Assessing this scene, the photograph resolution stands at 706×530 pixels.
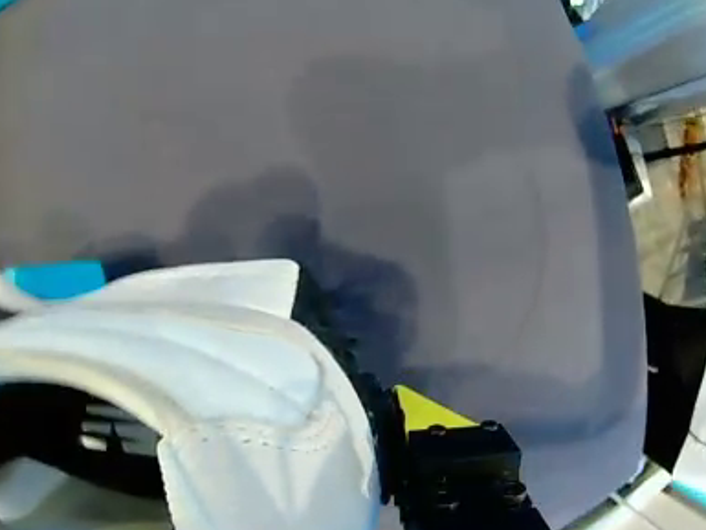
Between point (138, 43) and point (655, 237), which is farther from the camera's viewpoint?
point (655, 237)

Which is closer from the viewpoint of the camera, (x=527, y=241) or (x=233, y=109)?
(x=233, y=109)

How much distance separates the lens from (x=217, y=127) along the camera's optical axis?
1.148 feet

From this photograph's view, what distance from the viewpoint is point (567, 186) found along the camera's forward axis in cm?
41.4

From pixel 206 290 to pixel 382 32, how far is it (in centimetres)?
37.3

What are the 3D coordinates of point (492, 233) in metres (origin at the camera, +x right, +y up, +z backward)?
(0.151, 0.033, -0.401)

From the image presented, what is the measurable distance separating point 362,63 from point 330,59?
0.03 m

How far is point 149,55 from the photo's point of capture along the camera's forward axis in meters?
0.33

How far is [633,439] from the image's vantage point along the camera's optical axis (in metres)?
0.47

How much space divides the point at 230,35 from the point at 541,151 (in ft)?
1.24

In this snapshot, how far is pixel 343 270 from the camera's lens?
37.9cm

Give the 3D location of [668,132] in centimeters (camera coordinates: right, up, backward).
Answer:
(152.8, 61.1, -133.3)

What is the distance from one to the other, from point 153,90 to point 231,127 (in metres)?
0.10

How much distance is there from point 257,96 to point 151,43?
5.73 inches

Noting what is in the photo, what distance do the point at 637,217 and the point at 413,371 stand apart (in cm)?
151.4

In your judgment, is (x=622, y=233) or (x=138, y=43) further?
(x=622, y=233)

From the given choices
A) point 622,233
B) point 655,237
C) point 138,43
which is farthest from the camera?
point 655,237

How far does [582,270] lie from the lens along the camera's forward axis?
42.5cm

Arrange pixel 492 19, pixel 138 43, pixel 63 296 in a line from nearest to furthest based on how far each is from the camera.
pixel 63 296 → pixel 138 43 → pixel 492 19

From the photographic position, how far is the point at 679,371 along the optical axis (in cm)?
52.1

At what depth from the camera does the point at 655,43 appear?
47.0 cm

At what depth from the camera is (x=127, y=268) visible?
34.4cm

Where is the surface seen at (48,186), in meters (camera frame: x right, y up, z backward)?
(-0.334, 0.079, -0.322)
